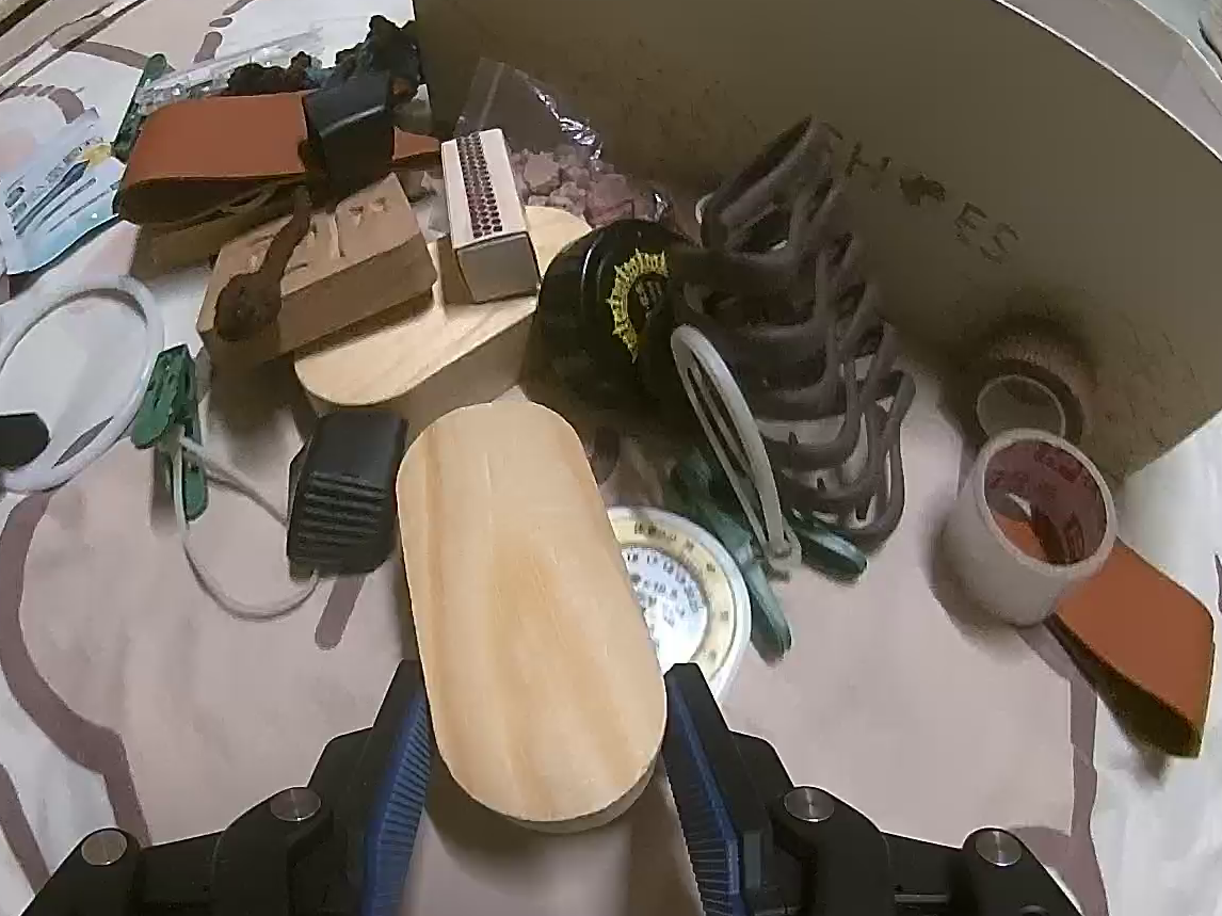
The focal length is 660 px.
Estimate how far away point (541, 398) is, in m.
0.171
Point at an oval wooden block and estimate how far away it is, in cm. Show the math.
Location: (530, 628)
Edge pixels: (417, 637), (633, 597)
Span in pixels = sqrt((633 - 417)**2 + (637 - 597)**2) = 220 px
Real span ~ 3.8 cm
Depth = focal length * real span / span in pixels = 660 * 3.8 / 220 = 11.4 cm
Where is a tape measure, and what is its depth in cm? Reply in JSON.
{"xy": [690, 590], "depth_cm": 13.6}
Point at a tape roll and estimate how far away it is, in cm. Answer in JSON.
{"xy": [1033, 498], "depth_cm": 14.7}
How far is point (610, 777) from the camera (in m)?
0.094
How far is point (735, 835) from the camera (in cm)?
7.2
